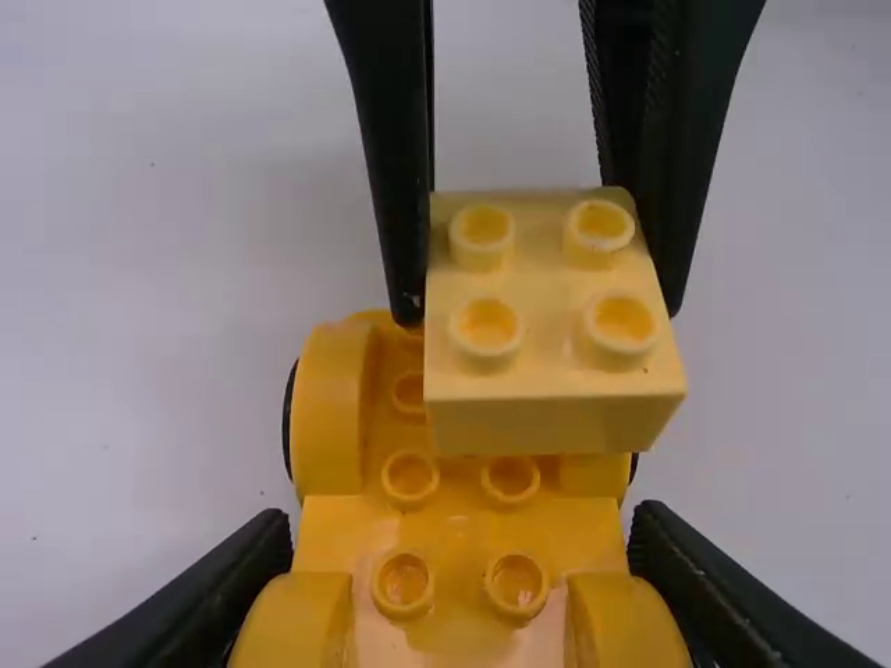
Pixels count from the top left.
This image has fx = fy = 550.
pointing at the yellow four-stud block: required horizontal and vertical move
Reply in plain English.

Aligning the claw with the yellow four-stud block in the end effector's frame takes 13 millimetres right and 45 millimetres up.

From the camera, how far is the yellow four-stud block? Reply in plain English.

The distance between the lens and the yellow four-stud block is 75 millimetres.

